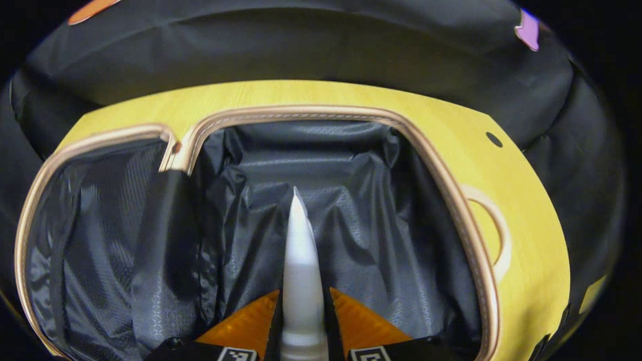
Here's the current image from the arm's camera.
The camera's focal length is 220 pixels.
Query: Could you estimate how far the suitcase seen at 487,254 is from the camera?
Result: 0.118 m
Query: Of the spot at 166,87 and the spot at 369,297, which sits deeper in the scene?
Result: the spot at 166,87
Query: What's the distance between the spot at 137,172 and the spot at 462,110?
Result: 0.616 m
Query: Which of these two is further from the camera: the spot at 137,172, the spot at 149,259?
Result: the spot at 137,172
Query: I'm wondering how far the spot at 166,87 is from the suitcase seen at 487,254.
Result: 0.512 m
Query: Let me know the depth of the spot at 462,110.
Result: 0.426 m
